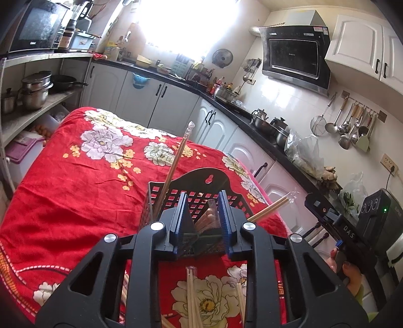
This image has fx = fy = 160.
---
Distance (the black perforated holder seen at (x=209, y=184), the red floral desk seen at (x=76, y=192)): 260 millimeters
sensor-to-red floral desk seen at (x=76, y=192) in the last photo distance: 228 millimeters
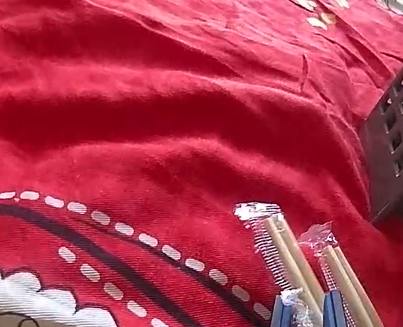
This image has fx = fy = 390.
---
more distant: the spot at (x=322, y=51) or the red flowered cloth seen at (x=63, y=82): the spot at (x=322, y=51)
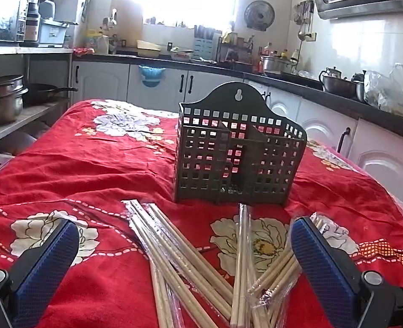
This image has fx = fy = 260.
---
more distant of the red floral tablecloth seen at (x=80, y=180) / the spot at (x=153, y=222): the red floral tablecloth seen at (x=80, y=180)
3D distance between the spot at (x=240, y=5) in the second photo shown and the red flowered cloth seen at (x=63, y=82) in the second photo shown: 139 millimeters
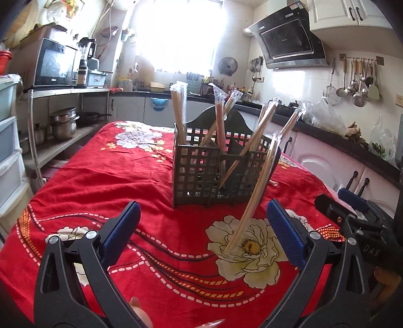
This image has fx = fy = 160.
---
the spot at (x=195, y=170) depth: 226 millimeters
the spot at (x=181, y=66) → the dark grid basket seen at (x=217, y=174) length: 2233 millimeters
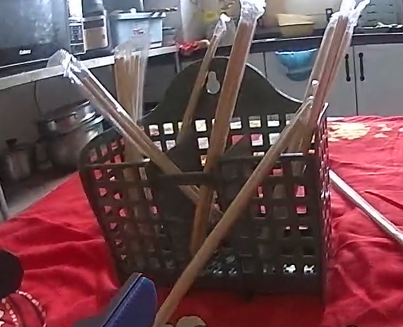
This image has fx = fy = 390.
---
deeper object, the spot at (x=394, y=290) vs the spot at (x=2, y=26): the spot at (x=2, y=26)
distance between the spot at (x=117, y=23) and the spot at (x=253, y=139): 1389 millimeters
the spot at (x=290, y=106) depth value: 277 millimeters
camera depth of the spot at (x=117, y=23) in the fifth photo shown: 1505 millimeters
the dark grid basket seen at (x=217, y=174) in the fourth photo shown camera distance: 238 millimeters
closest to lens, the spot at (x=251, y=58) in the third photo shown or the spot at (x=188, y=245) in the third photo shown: the spot at (x=188, y=245) in the third photo shown
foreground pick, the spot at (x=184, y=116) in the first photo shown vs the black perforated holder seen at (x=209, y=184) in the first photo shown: the black perforated holder seen at (x=209, y=184) in the first photo shown
